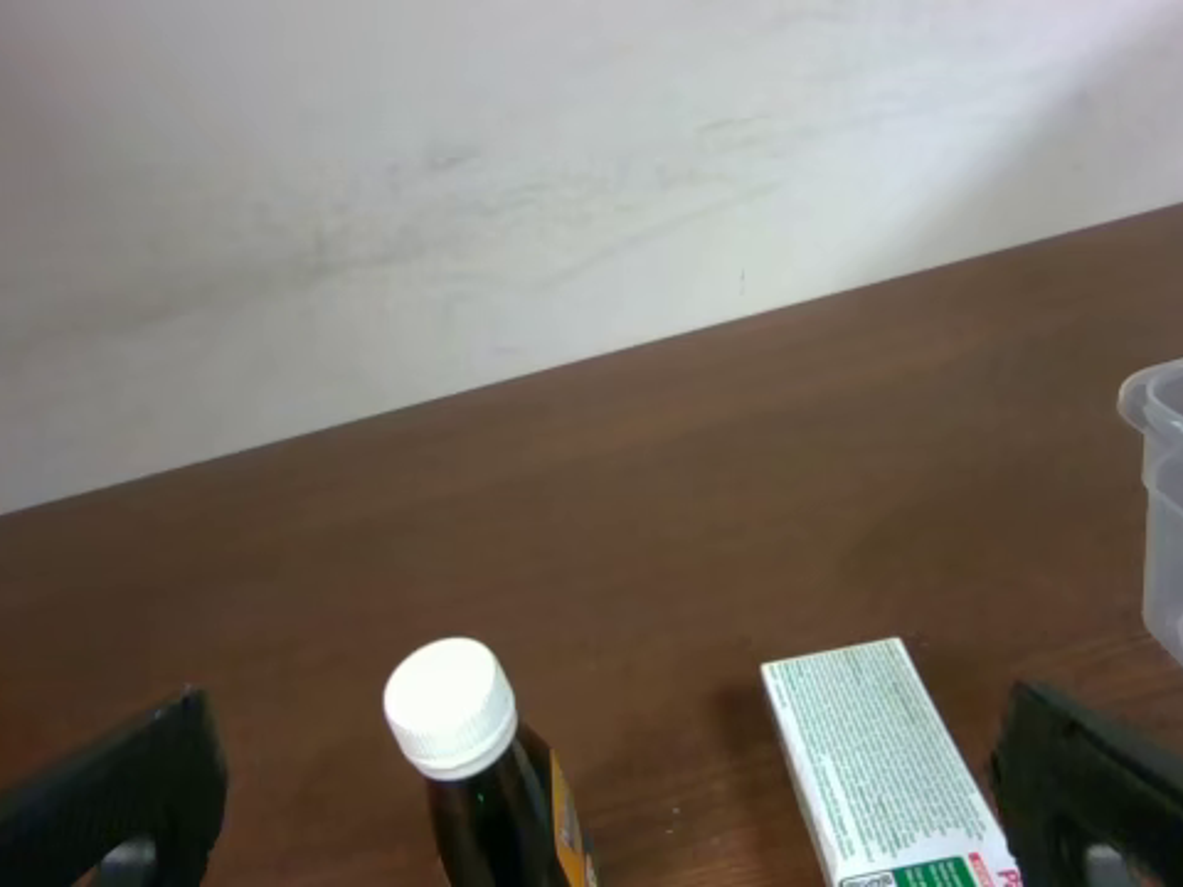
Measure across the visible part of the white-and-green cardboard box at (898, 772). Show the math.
Actual size ≈ 5.1 cm
Edge pixels: (803, 807), (958, 751)
Size in the image = √((958 − 803)² + (807 − 751)²) = 165 px
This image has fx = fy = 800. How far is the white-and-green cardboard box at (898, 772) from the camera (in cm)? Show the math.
Depth = focal length × actual size / size in the image = 800 × 5.1 / 165 = 24.7 cm
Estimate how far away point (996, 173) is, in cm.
60.9
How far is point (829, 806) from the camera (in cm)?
23.9
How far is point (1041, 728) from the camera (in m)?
0.085
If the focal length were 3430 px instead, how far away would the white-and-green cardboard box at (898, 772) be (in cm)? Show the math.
Depth = focal length × actual size / size in the image = 3430 × 5.1 / 165 = 106.0 cm
